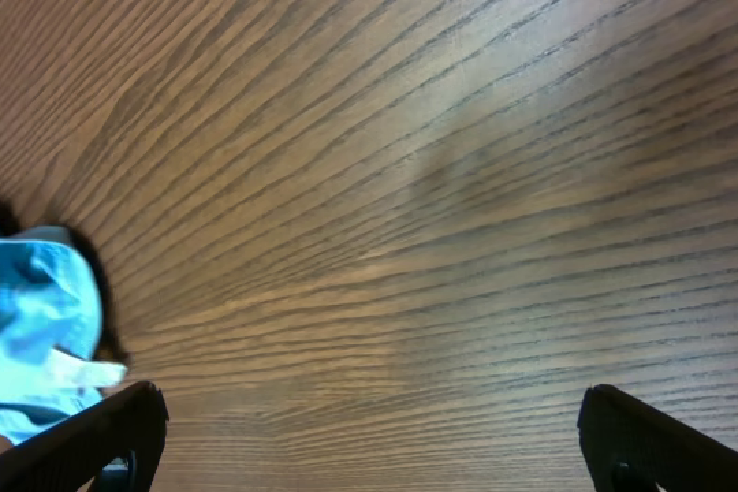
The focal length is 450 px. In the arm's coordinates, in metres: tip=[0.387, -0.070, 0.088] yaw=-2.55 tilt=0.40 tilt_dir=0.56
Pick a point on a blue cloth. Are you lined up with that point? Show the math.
Blue cloth: at (18, 294)
Going straight down, the gripper lands at: (466, 242)
Error right in the image ~ -0.280 m
Error up in the image ~ -0.077 m
Image right, in the arm's axes = (cos(yaw), sin(yaw)) = (cos(-2.55), sin(-2.55)) = (-0.830, -0.558)
Image up, in the arm's axes = (-sin(yaw), cos(yaw)) = (0.558, -0.830)
Move = error right * image right + error up * image up = -0.280 * (-0.830, -0.558) + (-0.077) * (0.558, -0.830) = (0.189, 0.220) m
New position = tip + move = (0.387, -0.070) + (0.189, 0.220) = (0.576, 0.150) m
Distance to move = sqrt(0.189**2 + 0.220**2) = 0.290 m
Lined up (within 0.02 m)? 0.290 >= 0.02, so no
